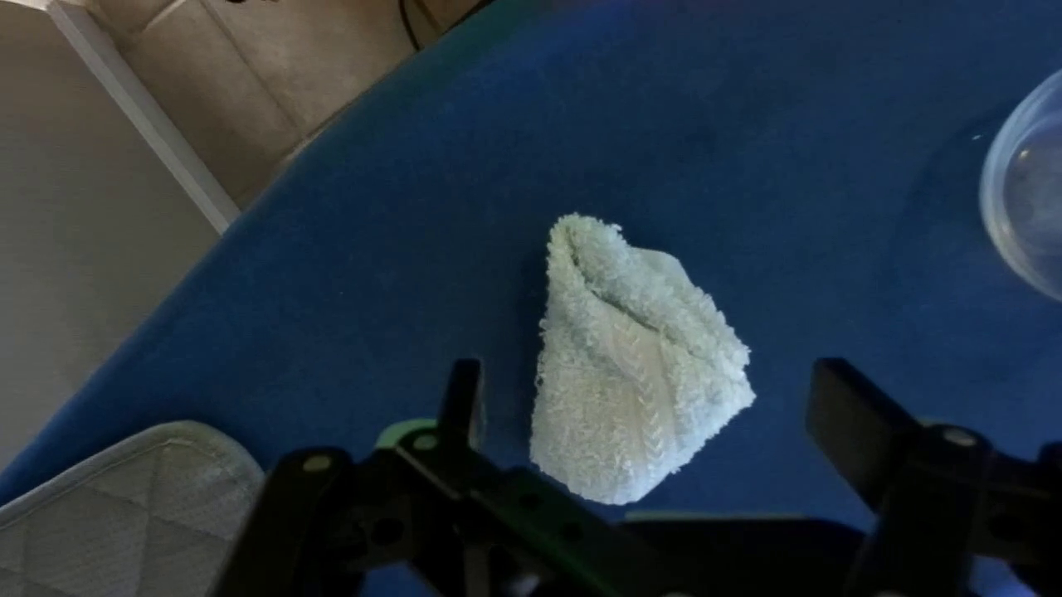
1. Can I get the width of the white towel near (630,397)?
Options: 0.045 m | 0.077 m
0.077 m
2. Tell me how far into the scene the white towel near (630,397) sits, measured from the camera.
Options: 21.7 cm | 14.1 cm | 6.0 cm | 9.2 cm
21.7 cm
